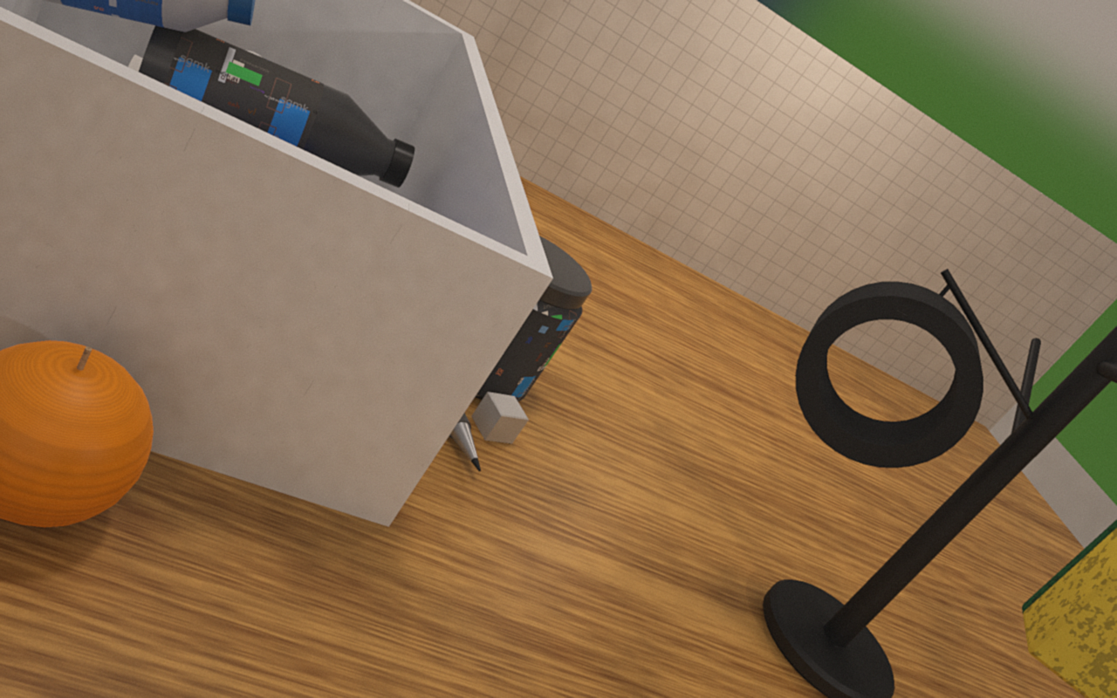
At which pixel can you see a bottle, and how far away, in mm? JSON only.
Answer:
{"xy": [276, 102], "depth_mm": 598}

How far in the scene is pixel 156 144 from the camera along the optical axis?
1.296ft

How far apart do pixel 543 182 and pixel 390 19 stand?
426 mm

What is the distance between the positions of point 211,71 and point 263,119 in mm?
39

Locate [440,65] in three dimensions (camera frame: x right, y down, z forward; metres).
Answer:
(-0.095, -0.226, 0.785)

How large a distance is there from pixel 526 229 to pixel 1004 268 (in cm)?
100.5

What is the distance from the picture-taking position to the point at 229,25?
29.21 inches

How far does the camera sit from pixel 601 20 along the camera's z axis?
1075 millimetres

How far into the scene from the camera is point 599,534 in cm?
63.5

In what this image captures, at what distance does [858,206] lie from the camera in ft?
4.02

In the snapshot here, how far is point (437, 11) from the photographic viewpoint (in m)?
1.05

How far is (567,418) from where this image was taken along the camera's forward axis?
29.05 inches

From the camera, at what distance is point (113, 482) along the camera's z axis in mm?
389

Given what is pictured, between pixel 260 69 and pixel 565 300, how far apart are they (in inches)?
9.40

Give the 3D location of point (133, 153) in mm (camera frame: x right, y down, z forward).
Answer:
(-171, -79, 395)

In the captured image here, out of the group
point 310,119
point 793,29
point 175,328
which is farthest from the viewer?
point 793,29

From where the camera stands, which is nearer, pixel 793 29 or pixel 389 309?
pixel 389 309
